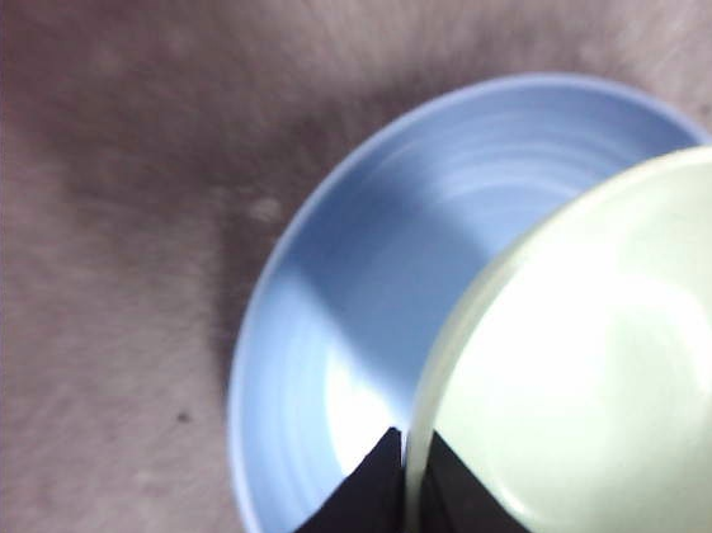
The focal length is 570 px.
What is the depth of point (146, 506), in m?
0.182
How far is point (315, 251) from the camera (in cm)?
16.8
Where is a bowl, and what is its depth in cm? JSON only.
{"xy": [630, 382], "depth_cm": 17.1}
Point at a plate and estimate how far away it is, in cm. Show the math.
Pixel: (338, 331)
Edges: (227, 433), (599, 83)
Size in the image = √((599 - 227)² + (433 - 83)²) = 511 px
Real size ≈ 15.1 cm
Distance = focal length · real size / size in the image = 570 · 15.1 / 511 = 16.8 cm
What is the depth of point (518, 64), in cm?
19.4
